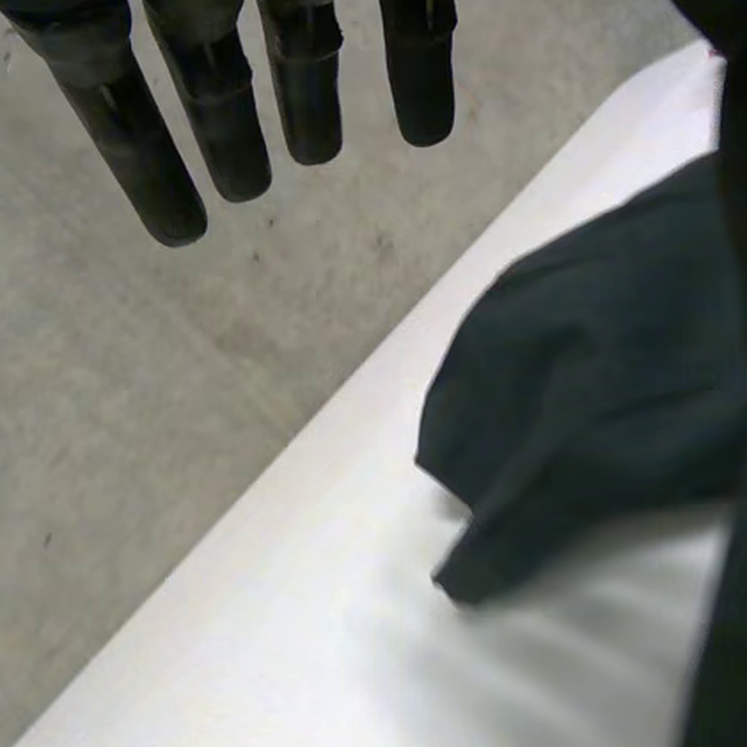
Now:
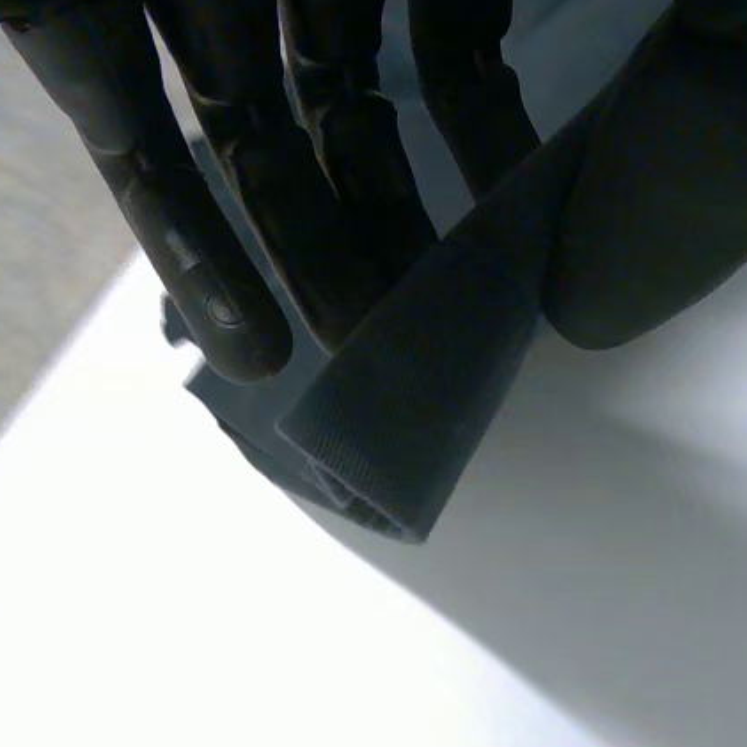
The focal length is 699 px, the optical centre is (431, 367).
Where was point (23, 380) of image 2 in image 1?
[74, 659]
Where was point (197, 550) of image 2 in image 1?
out of view
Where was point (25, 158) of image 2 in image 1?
[126, 415]
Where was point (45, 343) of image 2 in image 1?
[106, 616]
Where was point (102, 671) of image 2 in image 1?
out of view
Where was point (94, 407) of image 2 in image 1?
[146, 728]
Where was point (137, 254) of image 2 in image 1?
[222, 519]
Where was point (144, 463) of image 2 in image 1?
out of view
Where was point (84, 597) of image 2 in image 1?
out of view
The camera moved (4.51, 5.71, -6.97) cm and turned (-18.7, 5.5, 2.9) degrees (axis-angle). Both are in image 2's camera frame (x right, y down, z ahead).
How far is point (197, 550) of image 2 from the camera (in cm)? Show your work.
Match in image 1: out of view, so can't triangulate
Estimated depth ≈ 33.6 cm
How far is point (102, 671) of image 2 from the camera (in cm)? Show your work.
Match in image 1: out of view, so can't triangulate
Estimated depth ≈ 33.4 cm
